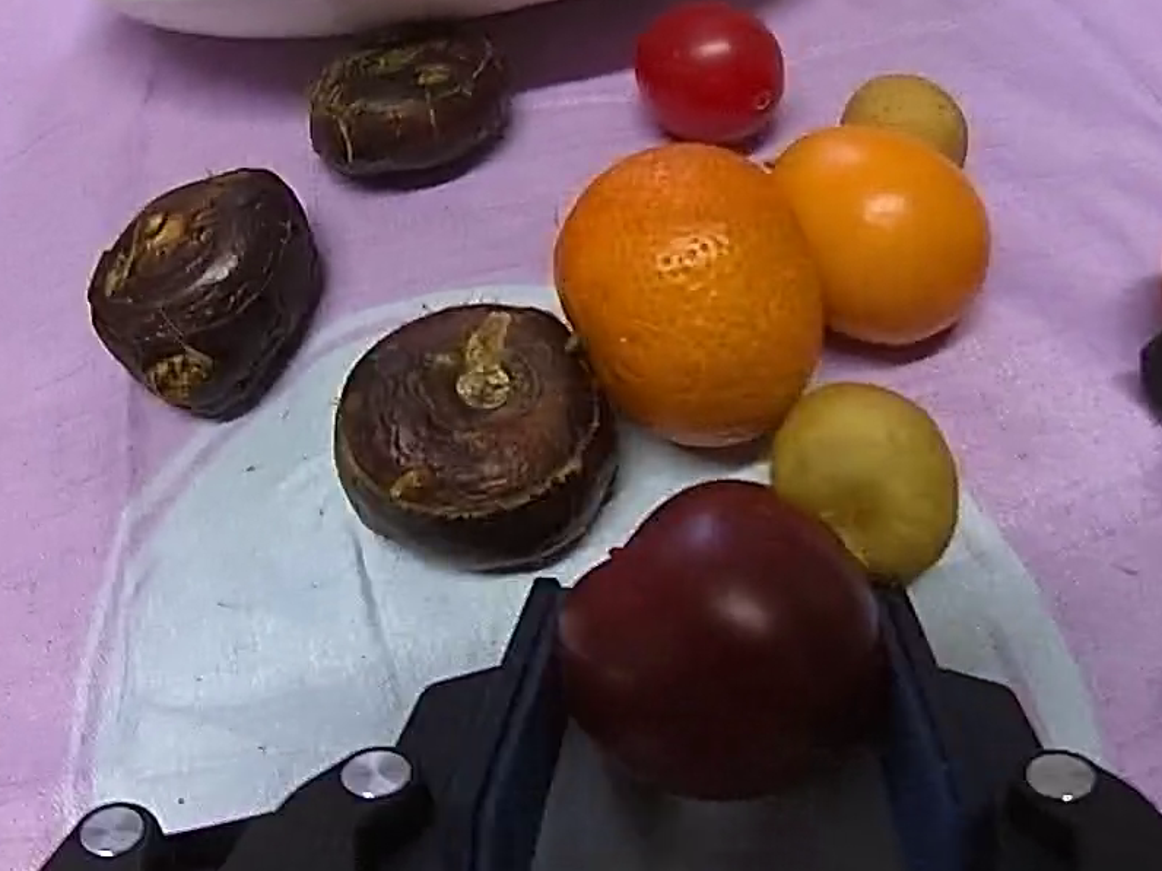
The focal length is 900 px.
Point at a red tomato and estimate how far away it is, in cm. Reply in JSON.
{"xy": [708, 62], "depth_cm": 16.5}
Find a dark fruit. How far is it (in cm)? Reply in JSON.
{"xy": [724, 667], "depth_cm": 9.2}
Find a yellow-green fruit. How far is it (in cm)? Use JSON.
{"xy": [862, 457], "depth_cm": 11.6}
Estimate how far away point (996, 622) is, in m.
0.128
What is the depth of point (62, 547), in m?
0.127
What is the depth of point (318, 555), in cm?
13.0
